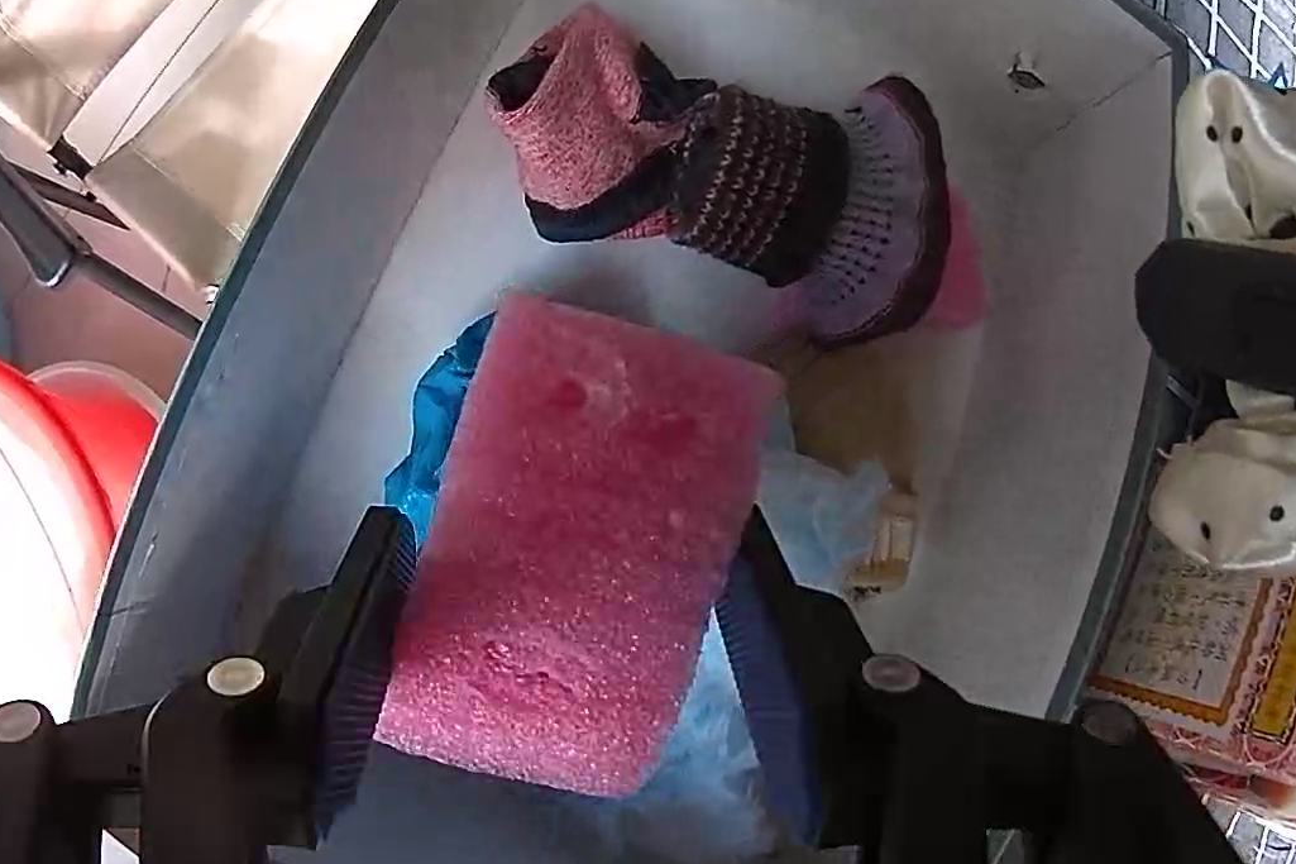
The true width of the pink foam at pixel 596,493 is 0.04 m.
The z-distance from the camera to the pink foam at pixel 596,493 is 0.10 m.
